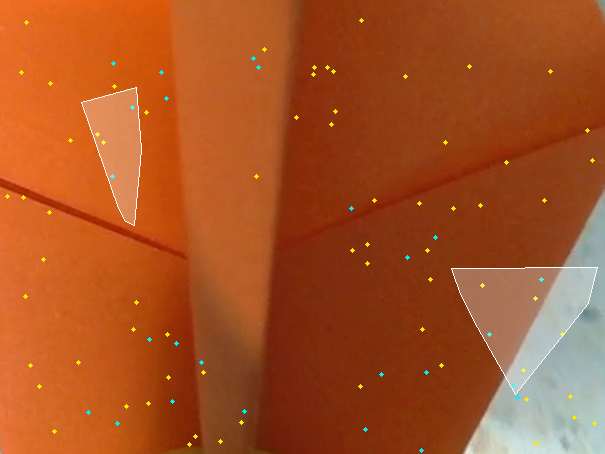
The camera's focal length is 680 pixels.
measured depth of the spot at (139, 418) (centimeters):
9.0
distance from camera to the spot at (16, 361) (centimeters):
8.6
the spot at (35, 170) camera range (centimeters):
8.0
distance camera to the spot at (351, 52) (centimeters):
8.0
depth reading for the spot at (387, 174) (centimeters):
8.5
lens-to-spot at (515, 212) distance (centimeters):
9.1
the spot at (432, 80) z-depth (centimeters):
8.4
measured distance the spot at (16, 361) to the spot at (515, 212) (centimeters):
6.8
